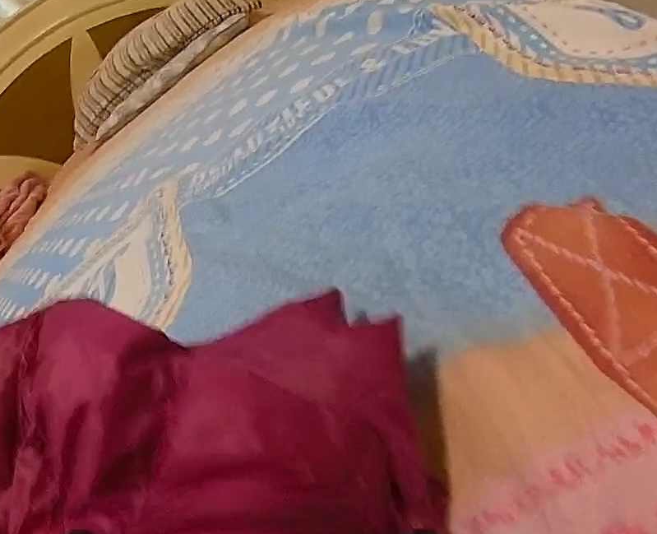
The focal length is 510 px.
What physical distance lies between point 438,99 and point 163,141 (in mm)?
500

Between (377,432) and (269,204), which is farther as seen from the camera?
(269,204)

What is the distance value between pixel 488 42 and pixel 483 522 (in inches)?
12.79

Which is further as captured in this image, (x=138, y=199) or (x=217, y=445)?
(x=138, y=199)

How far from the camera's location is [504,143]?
22.6 centimetres

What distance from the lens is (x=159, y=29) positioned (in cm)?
120.2

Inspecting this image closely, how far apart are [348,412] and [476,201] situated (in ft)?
0.383

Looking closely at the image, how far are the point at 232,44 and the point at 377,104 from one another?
0.873 metres

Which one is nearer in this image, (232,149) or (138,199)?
(232,149)

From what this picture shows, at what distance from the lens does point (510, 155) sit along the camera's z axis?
21.7 cm

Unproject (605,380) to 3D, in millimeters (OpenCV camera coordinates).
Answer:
(75, 25, 119)

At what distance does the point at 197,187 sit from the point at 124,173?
342 mm

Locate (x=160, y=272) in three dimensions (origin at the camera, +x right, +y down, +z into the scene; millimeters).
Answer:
(-117, 1, 345)

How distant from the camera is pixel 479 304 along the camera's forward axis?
16.4cm

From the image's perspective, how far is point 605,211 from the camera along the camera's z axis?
16.4cm

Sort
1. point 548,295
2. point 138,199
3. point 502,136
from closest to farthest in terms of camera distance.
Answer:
point 548,295 → point 502,136 → point 138,199

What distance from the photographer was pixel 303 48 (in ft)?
1.989

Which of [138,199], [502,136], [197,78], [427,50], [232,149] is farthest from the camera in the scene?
[197,78]

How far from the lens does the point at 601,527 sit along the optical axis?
0.092 m

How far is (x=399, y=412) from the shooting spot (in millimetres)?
127

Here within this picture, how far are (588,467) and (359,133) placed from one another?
24.9 cm

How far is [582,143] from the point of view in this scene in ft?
0.650

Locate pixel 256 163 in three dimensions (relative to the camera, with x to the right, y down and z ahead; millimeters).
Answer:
(-52, -80, 380)
